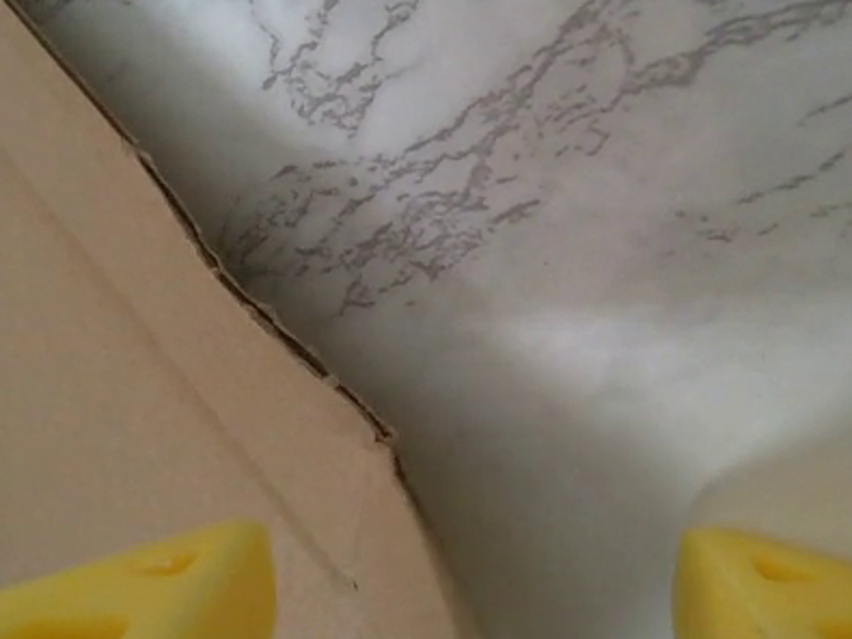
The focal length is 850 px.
Measured against the claw, the cardboard seen at (55, 391) lies left.
Along the tool axis, the cardboard seen at (55, 391) sits beyond the tool tip by 10 cm.
